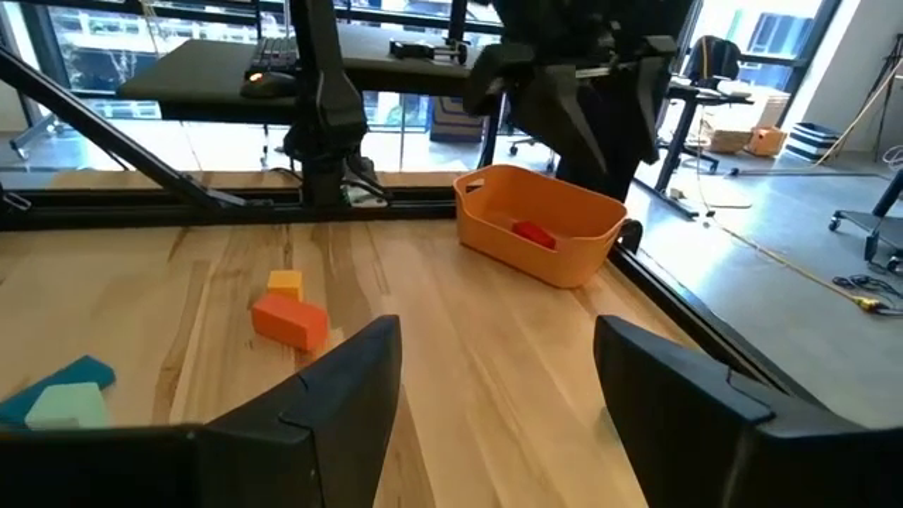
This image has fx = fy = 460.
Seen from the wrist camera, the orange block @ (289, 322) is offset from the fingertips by 6.3 in left.
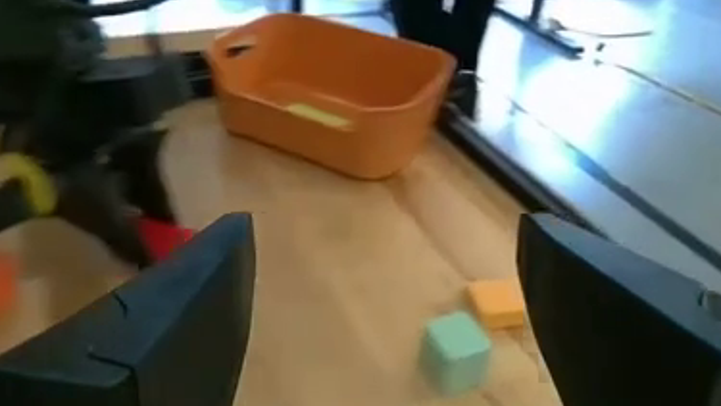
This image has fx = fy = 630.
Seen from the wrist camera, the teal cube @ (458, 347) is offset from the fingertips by 2.3 in right.
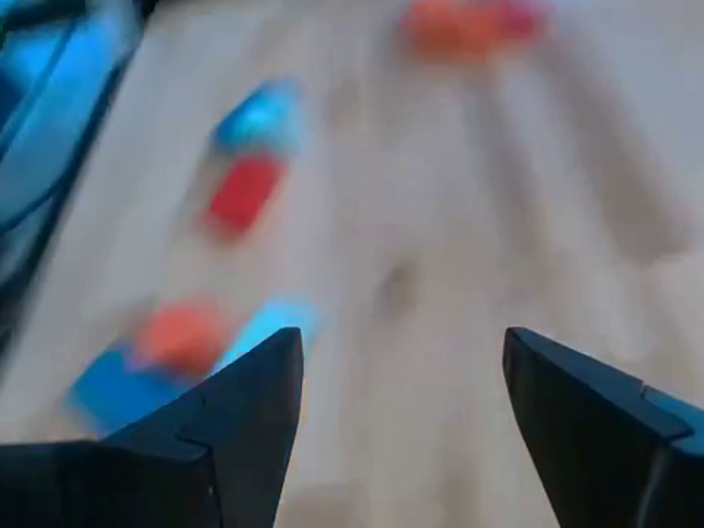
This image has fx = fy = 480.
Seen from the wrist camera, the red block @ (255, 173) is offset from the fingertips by 3.4 in left.
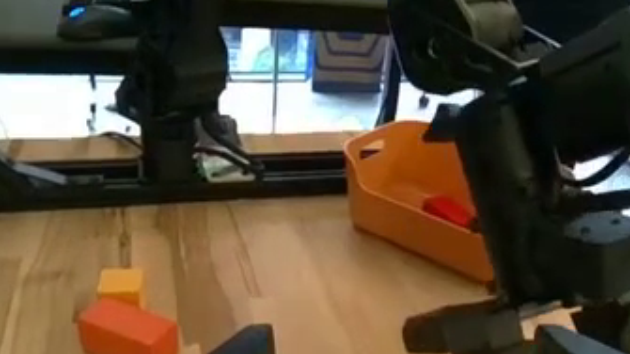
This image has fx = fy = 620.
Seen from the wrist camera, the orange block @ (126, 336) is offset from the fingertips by 6.3 in left.
